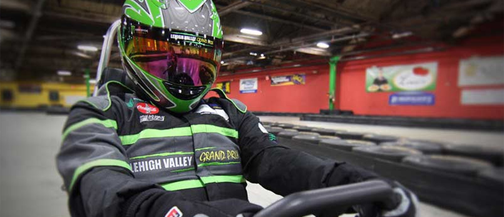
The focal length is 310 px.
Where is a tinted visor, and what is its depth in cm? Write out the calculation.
Location: (172, 53)
Opposite edges: (122, 37), (219, 68)
Size in the image = sqrt((219 - 122)^2 + (68 - 37)^2) = 102 px
Physical size: about 24.0 cm
Depth = focal length * physical size / size in the image = 310 * 24.0 / 102 = 72.9 cm
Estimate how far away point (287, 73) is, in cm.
60.4
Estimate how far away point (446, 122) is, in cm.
37.7
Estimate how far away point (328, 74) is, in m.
0.573
